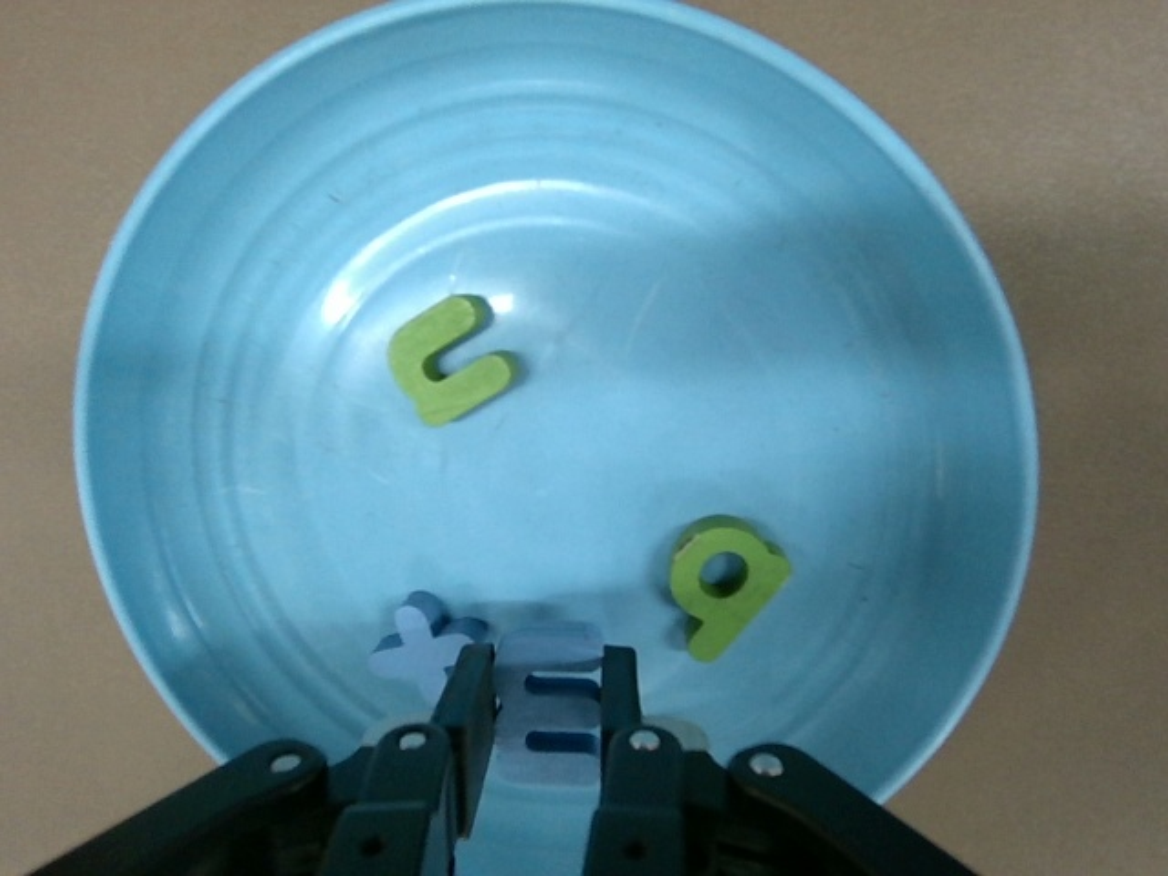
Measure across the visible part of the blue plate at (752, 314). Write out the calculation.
True size: about 18.8 cm
Opposite edges: (81, 356), (1032, 416)
Apparent size = sqrt((1032 - 81)^2 + (416 - 356)^2) = 953 px
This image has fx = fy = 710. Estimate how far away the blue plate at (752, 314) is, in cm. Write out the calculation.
Distance = focal length * true size / apparent size = 710 * 18.8 / 953 = 14.0 cm
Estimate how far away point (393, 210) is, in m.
0.154
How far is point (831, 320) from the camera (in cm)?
15.0
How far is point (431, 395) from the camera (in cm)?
15.7
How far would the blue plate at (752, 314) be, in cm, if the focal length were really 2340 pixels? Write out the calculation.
Distance = focal length * true size / apparent size = 2340 * 18.8 / 953 = 46.2 cm
